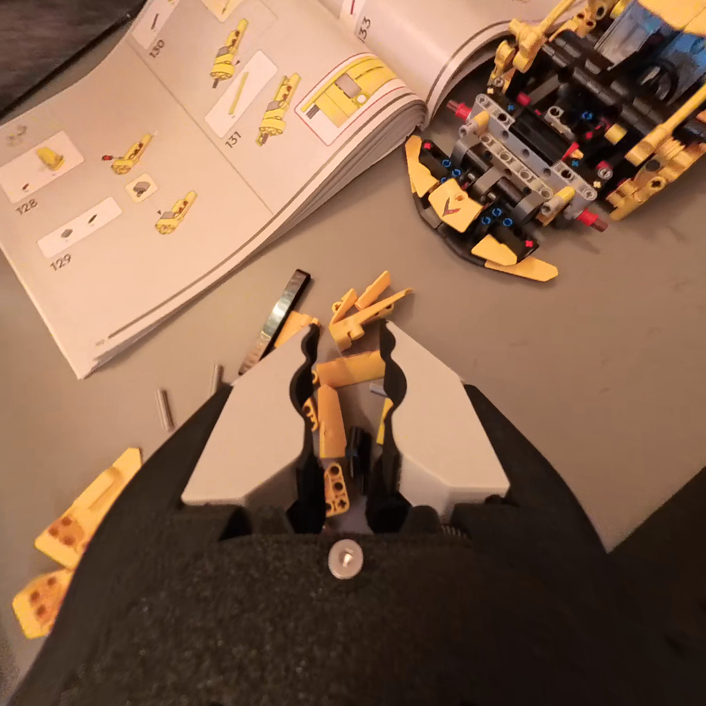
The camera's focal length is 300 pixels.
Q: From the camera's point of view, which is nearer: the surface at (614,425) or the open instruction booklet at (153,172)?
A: the surface at (614,425)
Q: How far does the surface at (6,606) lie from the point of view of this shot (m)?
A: around 0.152 m
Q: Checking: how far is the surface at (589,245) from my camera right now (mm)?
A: around 178 mm
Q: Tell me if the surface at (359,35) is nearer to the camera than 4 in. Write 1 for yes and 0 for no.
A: 0
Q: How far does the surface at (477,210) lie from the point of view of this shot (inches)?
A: around 6.0 in
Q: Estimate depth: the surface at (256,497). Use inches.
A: around 2.5 in
